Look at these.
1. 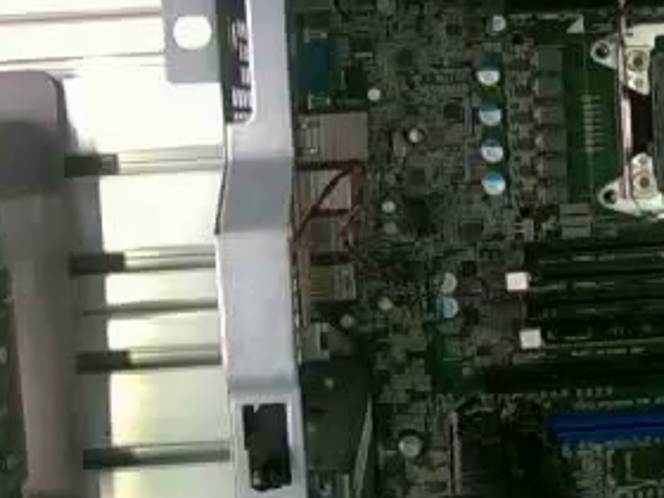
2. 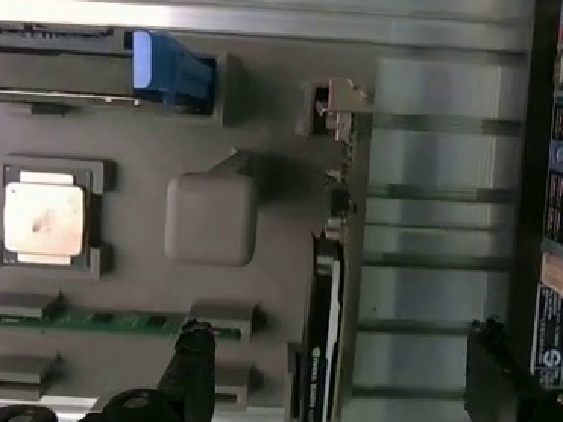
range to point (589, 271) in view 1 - 35.2 cm
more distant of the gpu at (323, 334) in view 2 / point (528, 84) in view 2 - Point (528, 84) in view 2
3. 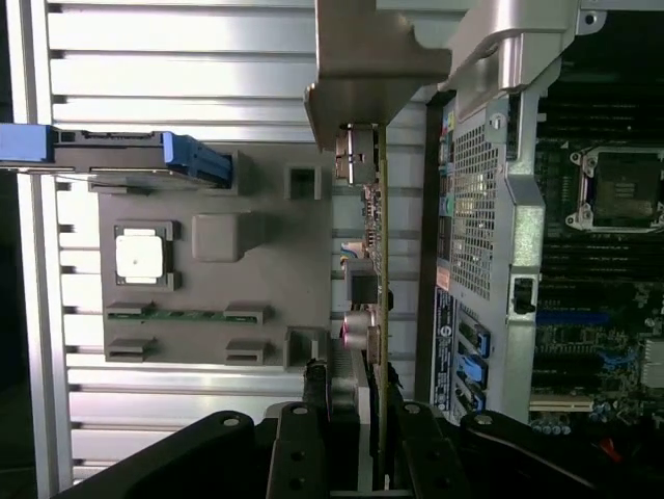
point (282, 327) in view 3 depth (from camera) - 39.2 cm
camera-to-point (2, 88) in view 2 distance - 18.4 cm
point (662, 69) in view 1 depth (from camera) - 33.9 cm
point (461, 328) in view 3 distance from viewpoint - 36.0 cm
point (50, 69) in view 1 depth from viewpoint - 38.7 cm
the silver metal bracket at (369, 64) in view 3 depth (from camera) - 7.9 cm
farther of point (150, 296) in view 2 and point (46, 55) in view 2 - Point (150, 296) in view 2
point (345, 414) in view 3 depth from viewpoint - 11.0 cm
